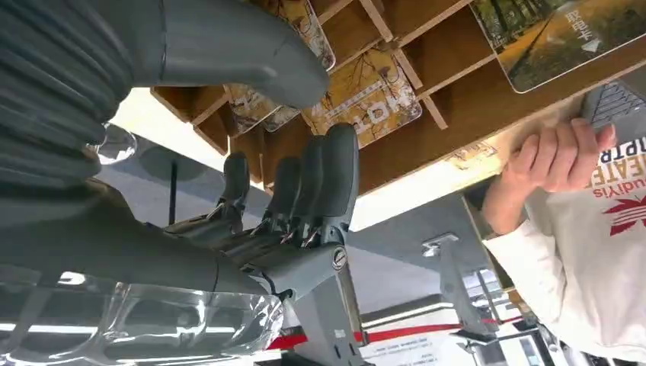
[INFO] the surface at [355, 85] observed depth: 15 centimetres.
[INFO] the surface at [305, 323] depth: 137 centimetres.
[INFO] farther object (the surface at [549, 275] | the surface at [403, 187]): The surface at [549, 275].
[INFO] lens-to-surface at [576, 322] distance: 69 centimetres.
